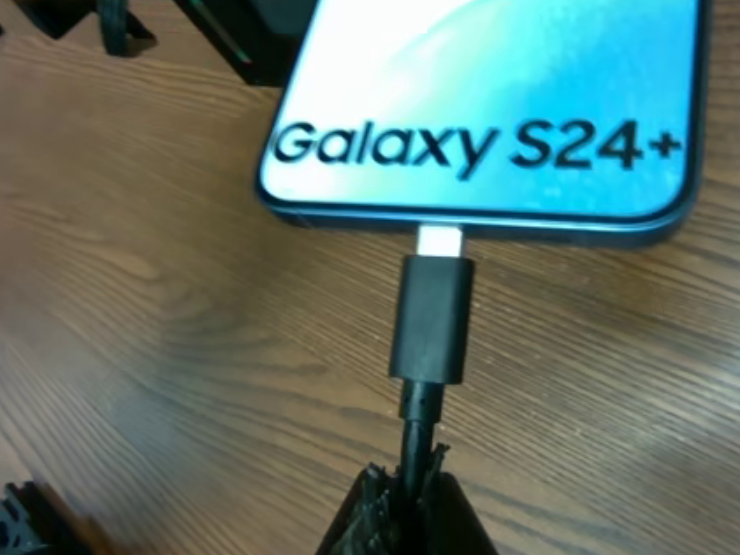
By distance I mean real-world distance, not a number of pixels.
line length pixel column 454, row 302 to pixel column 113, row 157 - 20.5 in
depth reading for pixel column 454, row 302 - 3.5 in
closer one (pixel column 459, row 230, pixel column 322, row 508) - pixel column 459, row 230
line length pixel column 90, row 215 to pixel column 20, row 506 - 9.7 in
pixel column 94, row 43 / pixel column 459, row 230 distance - 25.2 in
